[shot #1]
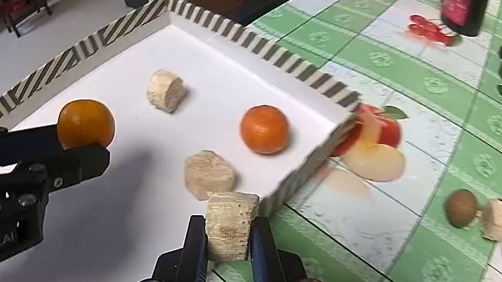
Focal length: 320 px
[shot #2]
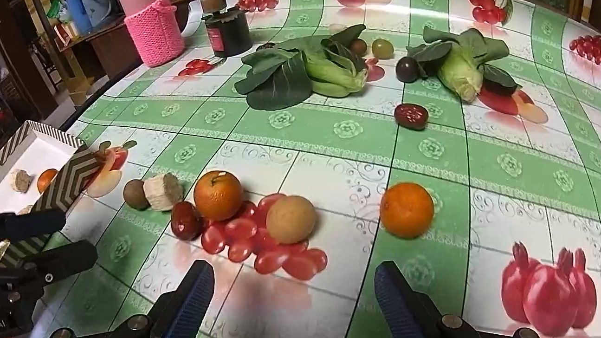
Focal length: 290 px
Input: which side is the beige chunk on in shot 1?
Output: left
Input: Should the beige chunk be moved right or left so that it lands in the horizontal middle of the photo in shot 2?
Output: right
